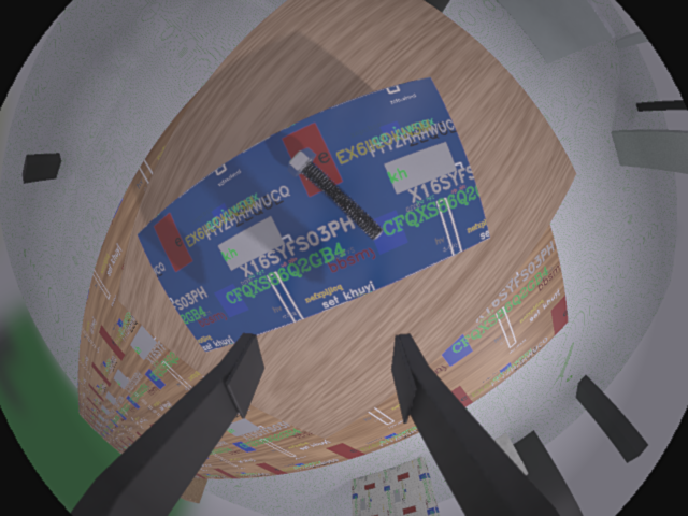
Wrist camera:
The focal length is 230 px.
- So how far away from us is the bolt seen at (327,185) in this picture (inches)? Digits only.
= 3.9
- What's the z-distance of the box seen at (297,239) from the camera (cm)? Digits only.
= 11.5
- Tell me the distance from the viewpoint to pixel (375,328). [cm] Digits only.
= 21.7
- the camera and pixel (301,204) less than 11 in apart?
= Yes
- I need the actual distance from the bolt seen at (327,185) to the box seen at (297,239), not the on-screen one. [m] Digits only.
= 0.032
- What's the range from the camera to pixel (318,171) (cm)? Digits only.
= 9.9
